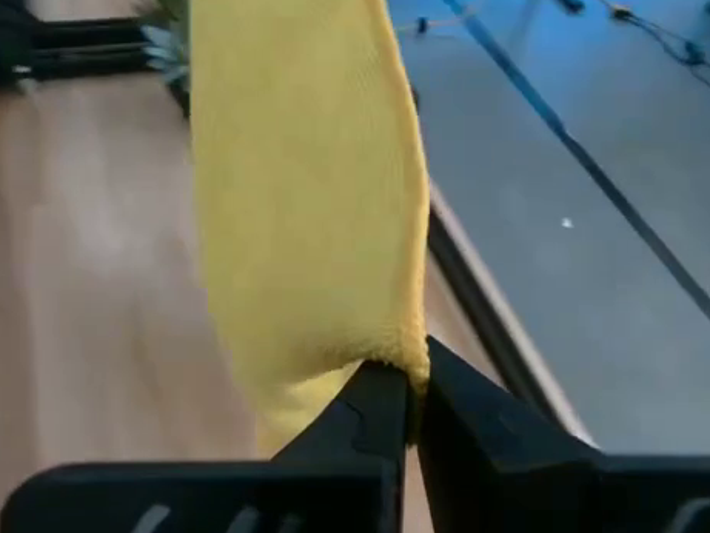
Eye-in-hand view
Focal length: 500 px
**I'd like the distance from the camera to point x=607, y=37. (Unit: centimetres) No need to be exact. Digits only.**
265

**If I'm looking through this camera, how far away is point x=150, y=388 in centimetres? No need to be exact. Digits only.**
35

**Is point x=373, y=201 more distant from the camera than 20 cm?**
nope

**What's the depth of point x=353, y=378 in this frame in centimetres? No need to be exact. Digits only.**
8

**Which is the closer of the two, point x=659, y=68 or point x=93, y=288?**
point x=93, y=288

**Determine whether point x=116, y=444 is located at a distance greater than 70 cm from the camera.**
nope

